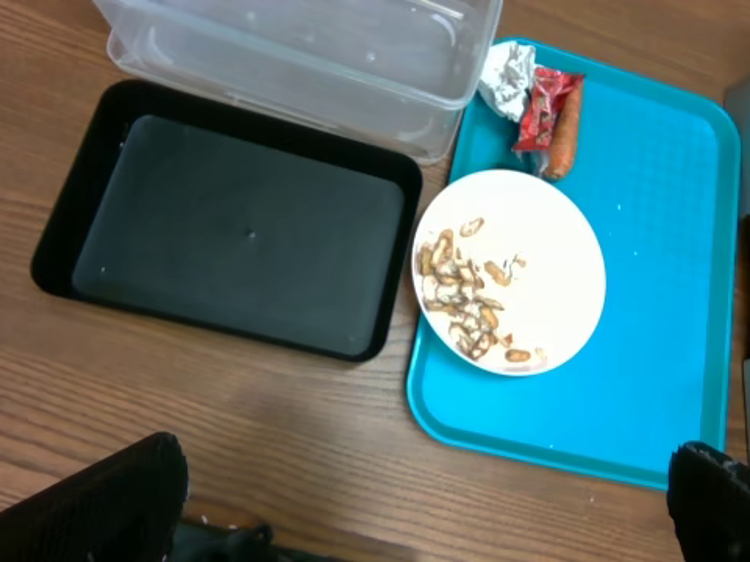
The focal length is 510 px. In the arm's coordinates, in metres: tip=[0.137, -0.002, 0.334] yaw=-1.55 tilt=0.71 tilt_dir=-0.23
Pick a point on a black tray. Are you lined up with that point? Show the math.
Black tray: at (232, 219)
Spot straight below the gripper: (340, 413)
Offset right in the image ≈ -0.101 m
Offset up in the image ≈ 0.164 m
Image right, in the arm's axes = (cos(yaw), sin(yaw)) = (cos(-1.55), sin(-1.55)) = (0.021, -1.000)
Image up, in the arm's axes = (-sin(yaw), cos(yaw)) = (1.000, 0.021)
Move = offset right × image right + offset up × image up = -0.101 × (0.021, -1.000) + 0.164 × (1.000, 0.021) = (0.162, 0.104) m
Goal = tip + move = (0.137, -0.002) + (0.162, 0.104) = (0.299, 0.102) m
Length of the move = √(0.162² + 0.104²) = 0.193 m
Lined up (within 0.02 m)? 0.193 ≥ 0.02, so no
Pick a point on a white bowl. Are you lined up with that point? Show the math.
White bowl: at (538, 228)
Spot straight below the gripper: (340, 413)
Offset right in the image ≈ 0.175 m
Offset up in the image ≈ 0.169 m
Image right, in the arm's axes = (cos(yaw), sin(yaw)) = (cos(-1.55), sin(-1.55)) = (0.021, -1.000)
Image up, in the arm's axes = (-sin(yaw), cos(yaw)) = (1.000, 0.021)
Move = offset right × image right + offset up × image up = 0.175 × (0.021, -1.000) + 0.169 × (1.000, 0.021) = (0.173, -0.171) m
Goal = tip + move = (0.137, -0.002) + (0.173, -0.171) = (0.310, -0.173) m
Length of the move = √(0.173² + (-0.171)²) = 0.243 m
Lined up (within 0.02 m)? 0.243 ≥ 0.02, so no
